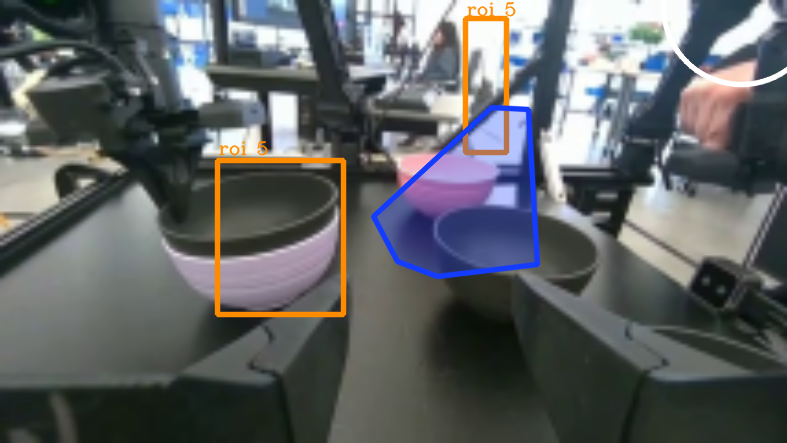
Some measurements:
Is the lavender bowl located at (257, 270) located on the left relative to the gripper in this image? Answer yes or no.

Yes

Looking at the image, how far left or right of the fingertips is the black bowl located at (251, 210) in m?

left: 0.163

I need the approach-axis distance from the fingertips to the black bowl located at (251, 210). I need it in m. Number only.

0.299

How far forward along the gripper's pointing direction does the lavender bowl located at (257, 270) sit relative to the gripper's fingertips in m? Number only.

0.180

